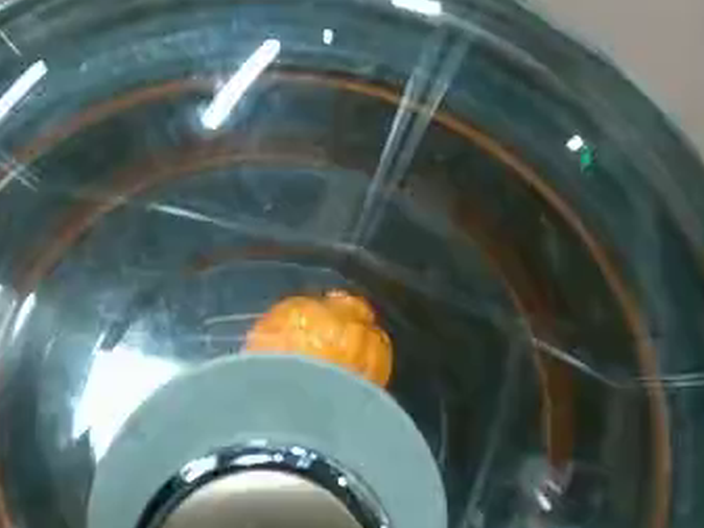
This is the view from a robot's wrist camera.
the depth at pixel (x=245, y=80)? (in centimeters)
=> 20.5 cm
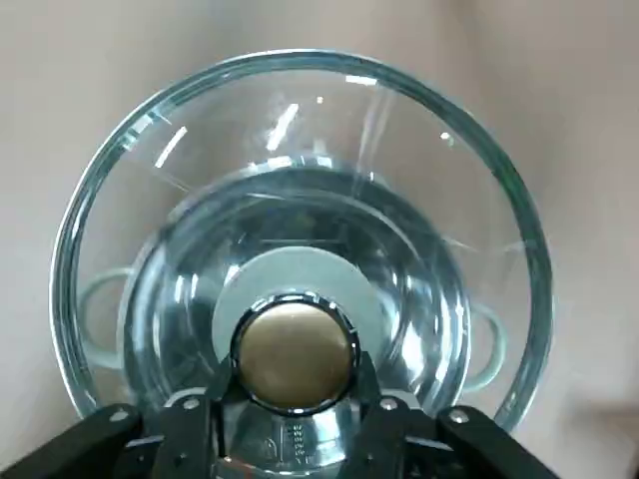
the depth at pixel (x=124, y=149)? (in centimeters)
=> 18.4 cm
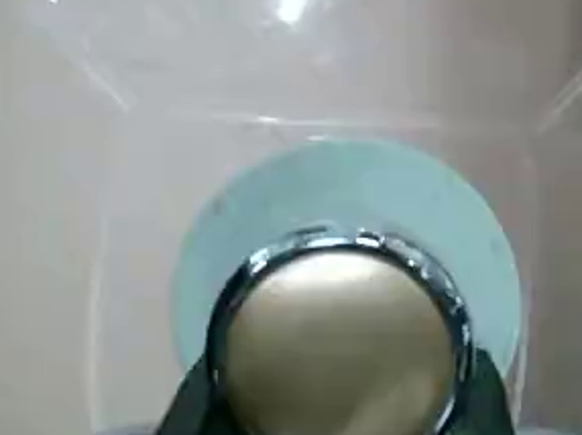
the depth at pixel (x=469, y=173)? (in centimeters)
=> 41.8 cm
